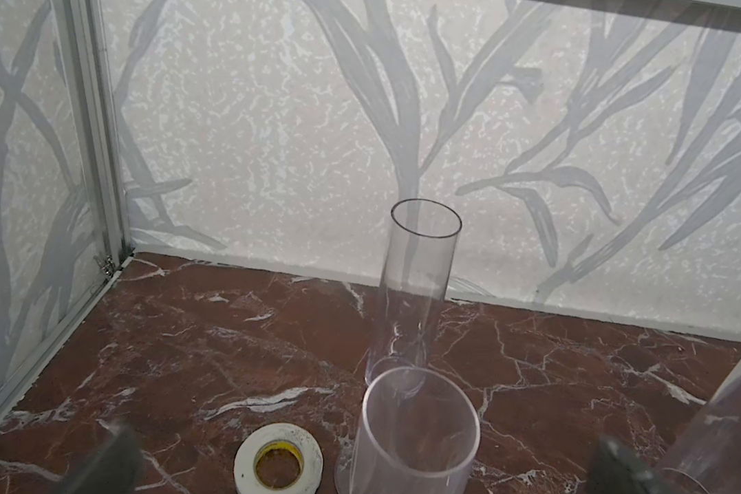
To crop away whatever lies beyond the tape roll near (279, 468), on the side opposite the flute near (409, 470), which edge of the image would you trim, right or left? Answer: left
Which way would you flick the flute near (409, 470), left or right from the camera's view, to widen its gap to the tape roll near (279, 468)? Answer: right
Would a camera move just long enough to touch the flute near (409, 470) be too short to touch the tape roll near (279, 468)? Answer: yes
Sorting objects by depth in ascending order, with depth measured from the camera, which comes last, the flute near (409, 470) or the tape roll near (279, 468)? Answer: the tape roll
